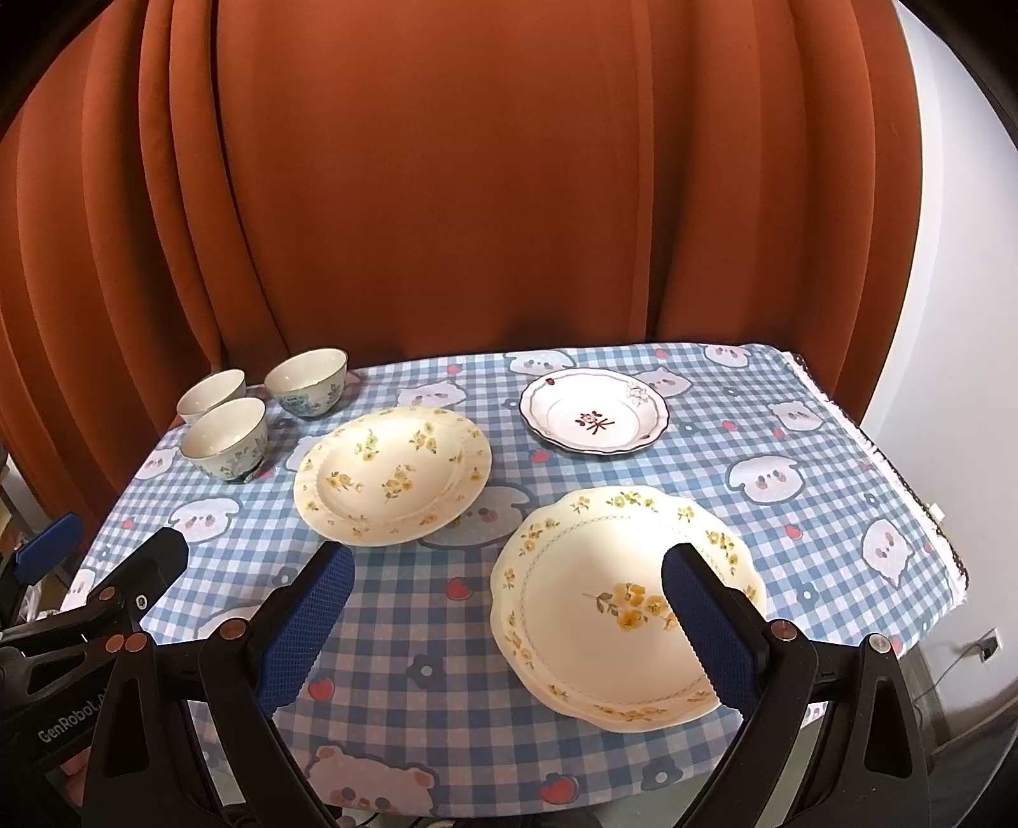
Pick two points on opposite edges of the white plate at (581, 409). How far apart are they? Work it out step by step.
True size ~ 17.5 cm
Opposite edges: (519, 404), (668, 418)
Size in the image = sqrt((668 - 519)**2 + (418 - 404)**2) = 150 px
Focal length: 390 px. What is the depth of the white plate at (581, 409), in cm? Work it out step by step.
Depth = focal length * true size / size in the image = 390 * 17.5 / 150 = 45.5 cm
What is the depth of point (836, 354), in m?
0.51
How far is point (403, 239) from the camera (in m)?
0.49
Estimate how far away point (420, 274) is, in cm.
52.8
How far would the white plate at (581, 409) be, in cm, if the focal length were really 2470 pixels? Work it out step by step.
Depth = focal length * true size / size in the image = 2470 * 17.5 / 150 = 288.2 cm
